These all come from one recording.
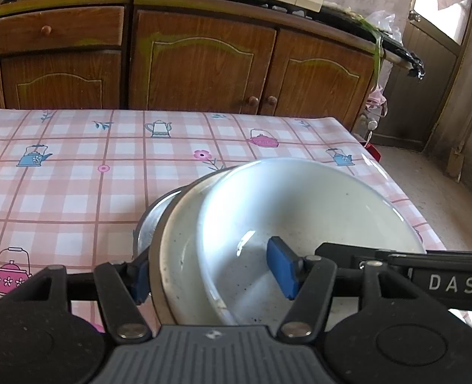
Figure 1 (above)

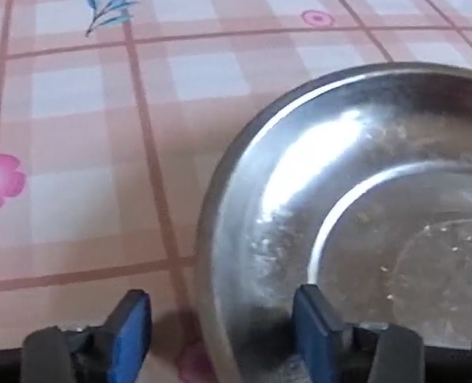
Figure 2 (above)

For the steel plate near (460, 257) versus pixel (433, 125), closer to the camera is the steel plate near (460, 257).
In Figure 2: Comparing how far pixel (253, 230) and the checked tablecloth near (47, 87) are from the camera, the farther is the checked tablecloth near (47, 87).
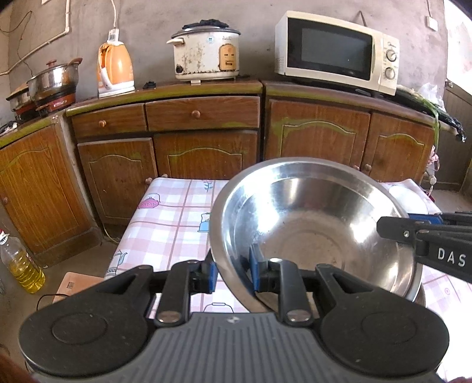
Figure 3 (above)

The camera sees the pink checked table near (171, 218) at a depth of 486 mm.
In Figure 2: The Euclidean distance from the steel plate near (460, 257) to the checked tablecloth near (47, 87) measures 197 mm.
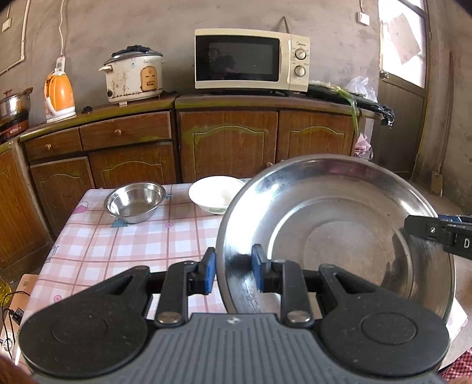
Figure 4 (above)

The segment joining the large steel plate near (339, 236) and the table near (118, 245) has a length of 459 mm.
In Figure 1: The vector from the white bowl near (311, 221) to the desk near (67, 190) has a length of 336 mm.
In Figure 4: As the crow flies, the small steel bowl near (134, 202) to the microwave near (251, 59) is 674 mm.
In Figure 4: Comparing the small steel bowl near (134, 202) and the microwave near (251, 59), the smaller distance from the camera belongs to the small steel bowl.
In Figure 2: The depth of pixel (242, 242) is 173 mm.
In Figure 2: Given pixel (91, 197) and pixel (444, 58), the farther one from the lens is pixel (444, 58).
